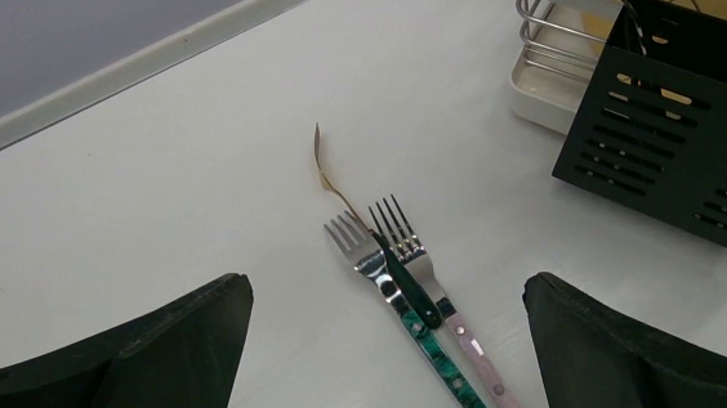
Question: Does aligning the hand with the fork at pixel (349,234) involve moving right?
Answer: No

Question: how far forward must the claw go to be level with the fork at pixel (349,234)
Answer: About 15.5 cm

